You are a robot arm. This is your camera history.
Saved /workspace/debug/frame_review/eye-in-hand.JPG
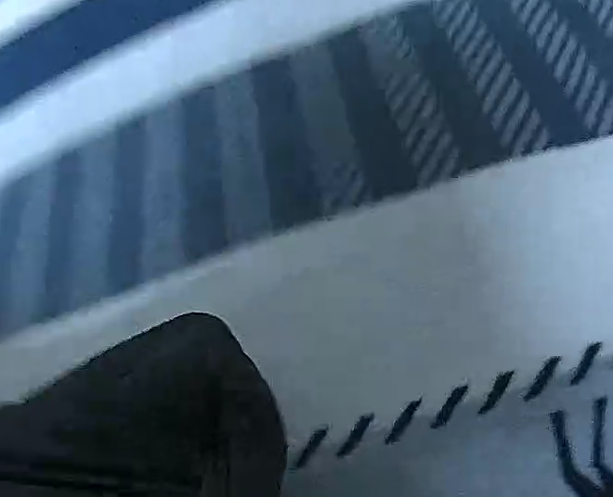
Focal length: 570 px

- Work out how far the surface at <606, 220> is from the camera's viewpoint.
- 0.167 m.
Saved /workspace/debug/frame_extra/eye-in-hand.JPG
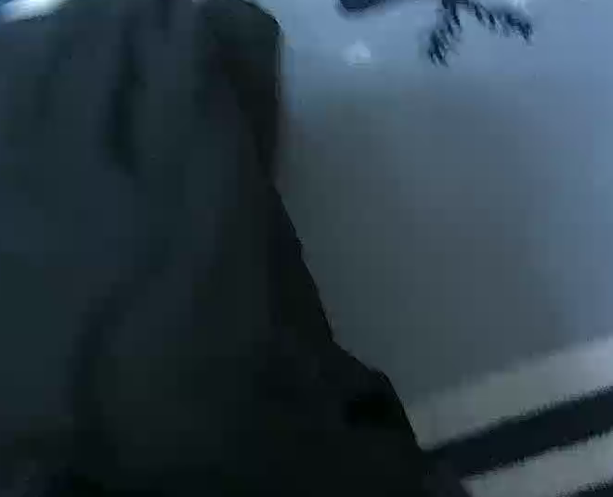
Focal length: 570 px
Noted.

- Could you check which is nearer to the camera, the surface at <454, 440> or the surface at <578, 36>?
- The surface at <454, 440>.
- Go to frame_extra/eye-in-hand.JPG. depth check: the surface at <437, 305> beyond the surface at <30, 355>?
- Yes.
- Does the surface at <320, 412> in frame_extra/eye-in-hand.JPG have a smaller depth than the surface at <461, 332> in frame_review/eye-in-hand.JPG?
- Yes.
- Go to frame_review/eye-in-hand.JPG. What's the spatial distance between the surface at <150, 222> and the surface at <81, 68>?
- 0.139 m.
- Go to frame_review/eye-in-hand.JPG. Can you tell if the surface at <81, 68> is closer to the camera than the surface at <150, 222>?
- No.
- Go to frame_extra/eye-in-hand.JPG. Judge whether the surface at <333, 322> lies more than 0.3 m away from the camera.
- No.
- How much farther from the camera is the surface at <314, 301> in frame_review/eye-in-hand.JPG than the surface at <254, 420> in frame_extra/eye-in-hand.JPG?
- 0.053 m.
